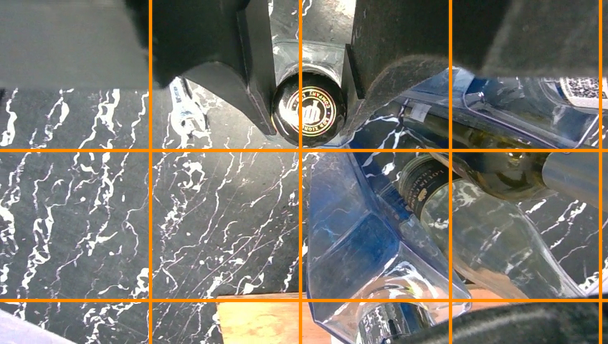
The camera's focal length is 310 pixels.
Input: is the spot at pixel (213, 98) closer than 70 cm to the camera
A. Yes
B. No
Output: A
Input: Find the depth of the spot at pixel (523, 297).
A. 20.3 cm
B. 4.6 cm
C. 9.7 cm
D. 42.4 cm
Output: A
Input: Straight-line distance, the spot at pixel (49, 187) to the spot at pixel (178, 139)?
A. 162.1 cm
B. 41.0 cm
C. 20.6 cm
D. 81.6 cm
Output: C
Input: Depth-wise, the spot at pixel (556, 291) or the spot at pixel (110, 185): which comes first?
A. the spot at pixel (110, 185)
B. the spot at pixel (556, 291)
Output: B
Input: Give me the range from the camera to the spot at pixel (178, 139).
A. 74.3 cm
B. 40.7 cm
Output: B
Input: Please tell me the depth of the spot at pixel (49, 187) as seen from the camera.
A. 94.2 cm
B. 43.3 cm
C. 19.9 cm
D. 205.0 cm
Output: B
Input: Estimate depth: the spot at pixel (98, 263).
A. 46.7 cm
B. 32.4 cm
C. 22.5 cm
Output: A
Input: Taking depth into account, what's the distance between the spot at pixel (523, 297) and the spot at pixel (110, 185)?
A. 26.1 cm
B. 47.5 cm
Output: B
